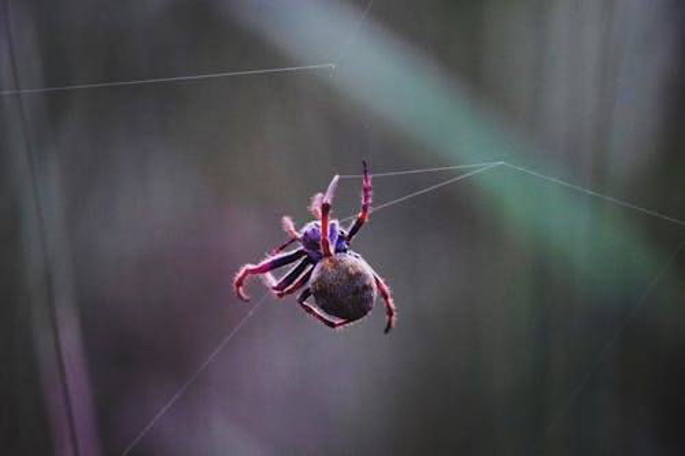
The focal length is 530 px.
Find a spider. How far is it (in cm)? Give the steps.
Position in the image: (325, 266)
Opposite edges: (288, 217), (385, 332)
Span in pixels = √((385 − 288)² + (332 − 217)²) = 150 px
Physical span ≈ 2.1 cm
Distance from the camera = focal length × physical span / span in pixels = 530 × 2.1 / 150 = 7.4 cm
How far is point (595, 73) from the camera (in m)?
0.095
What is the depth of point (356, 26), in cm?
9.4
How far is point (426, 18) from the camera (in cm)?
9.5
